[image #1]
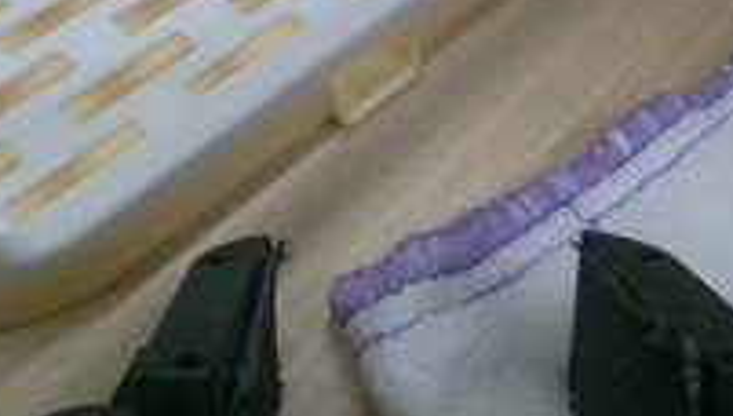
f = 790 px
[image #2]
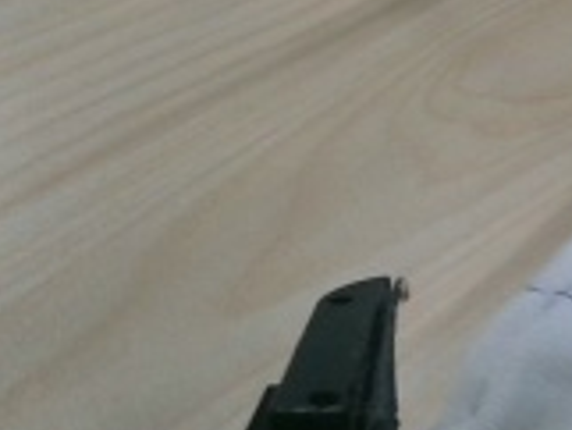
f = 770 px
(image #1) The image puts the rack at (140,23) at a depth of 12.6 centimeters.
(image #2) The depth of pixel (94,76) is 20.3 centimeters.
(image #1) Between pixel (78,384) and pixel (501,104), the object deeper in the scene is pixel (501,104).
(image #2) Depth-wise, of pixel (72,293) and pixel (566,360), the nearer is pixel (566,360).
